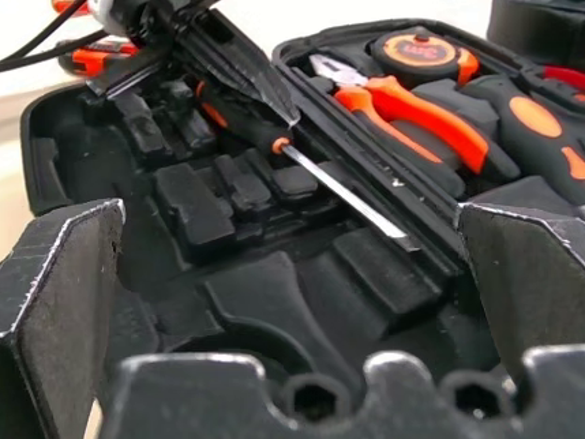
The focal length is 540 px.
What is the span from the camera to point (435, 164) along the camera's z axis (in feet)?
0.797

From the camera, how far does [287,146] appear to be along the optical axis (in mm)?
253

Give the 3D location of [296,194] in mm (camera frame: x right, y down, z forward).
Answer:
(2, -11, 232)

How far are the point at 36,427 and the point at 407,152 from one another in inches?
8.30

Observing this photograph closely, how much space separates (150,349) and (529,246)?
0.415 feet

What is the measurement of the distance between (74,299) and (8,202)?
0.214 m

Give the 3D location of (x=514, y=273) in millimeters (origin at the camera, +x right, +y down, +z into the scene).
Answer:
(35, 8, 87)

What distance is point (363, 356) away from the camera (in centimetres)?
18.1

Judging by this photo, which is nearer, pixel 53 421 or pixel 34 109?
pixel 53 421

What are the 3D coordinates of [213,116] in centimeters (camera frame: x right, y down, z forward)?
(-4.1, -5.4, 27.9)

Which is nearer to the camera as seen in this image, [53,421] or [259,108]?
[53,421]

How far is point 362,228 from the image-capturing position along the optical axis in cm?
22.9

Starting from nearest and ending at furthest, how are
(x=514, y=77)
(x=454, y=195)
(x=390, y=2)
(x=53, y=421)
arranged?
(x=53, y=421) → (x=454, y=195) → (x=514, y=77) → (x=390, y=2)

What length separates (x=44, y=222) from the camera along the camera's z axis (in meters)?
0.078

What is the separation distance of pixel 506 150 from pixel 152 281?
0.185 meters

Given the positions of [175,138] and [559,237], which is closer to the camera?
[559,237]

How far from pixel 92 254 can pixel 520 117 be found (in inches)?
10.01

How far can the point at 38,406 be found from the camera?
0.062m

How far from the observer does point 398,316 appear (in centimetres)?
19.4

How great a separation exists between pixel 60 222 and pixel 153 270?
137 mm

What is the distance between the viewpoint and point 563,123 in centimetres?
28.6

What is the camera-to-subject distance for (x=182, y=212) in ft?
0.723

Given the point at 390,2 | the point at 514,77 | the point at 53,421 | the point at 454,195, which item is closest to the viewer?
the point at 53,421
